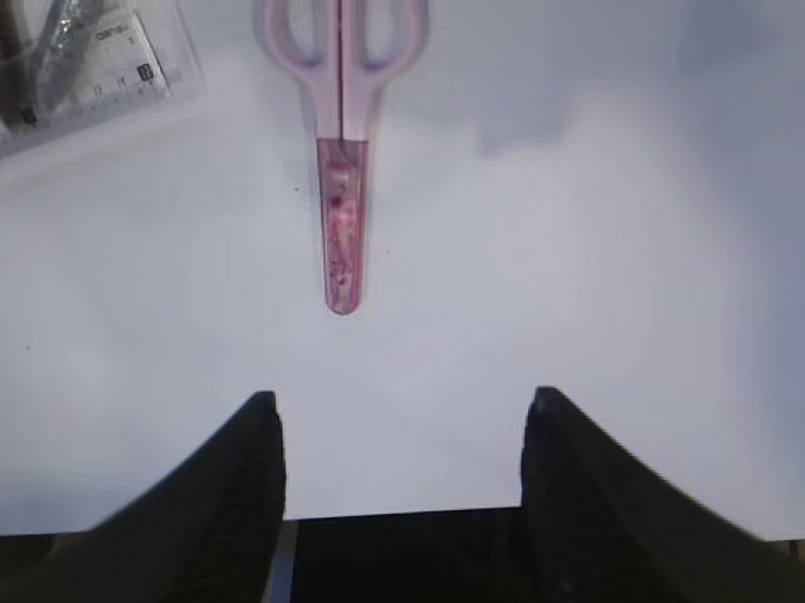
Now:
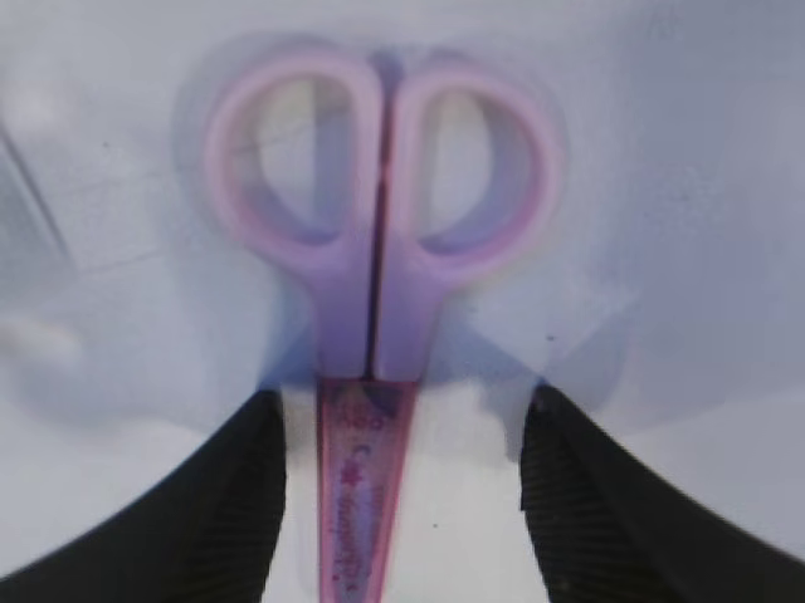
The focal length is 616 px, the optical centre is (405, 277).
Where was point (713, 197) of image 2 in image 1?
[503, 33]
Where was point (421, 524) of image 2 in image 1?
[380, 247]
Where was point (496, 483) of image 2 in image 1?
[417, 216]
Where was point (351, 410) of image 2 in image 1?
[334, 159]
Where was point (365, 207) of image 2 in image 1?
[333, 43]
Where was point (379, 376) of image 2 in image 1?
[345, 137]
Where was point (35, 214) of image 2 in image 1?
[191, 59]
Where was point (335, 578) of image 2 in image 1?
[331, 275]
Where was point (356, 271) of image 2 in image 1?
[332, 78]
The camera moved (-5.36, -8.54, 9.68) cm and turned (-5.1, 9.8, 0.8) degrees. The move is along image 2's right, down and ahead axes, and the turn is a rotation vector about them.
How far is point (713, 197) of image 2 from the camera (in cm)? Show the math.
Same point in image 1: (503, 33)
Lens distortion: small
Without the rotation = (503, 33) rotated by (5.1, -9.8, -0.8) degrees = (395, -30)
Shift in x = 395 - 713 = -318 px
Pixels from centre = 395 - 405 = -10 px
Depth = (focal length * move right - pixels from centre * move ahead) / shift = (616 * (-5.36) - (-10) * 9.68) / (-318) = (-3301.76 - (-96.8)) / (-318) = -3204.96 / (-318) = 10.1 cm
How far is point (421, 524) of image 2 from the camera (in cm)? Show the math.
Same point in image 1: (380, 247)
Lens distortion: small
Without the rotation = (380, 247) rotated by (5.1, -9.8, -0.8) degrees = (271, 191)
Shift in y = 191 - 524 = -333 px
Pixels from centre = 191 - 277 = -86 px
Depth = (focal length * move down - pixels from centre * move ahead) / shift = (616 * (-8.54) - (-86) * 9.68) / (-333) = (-5260.64 - (-832.48)) / (-333) = -4428.16 / (-333) = 13.3 cm
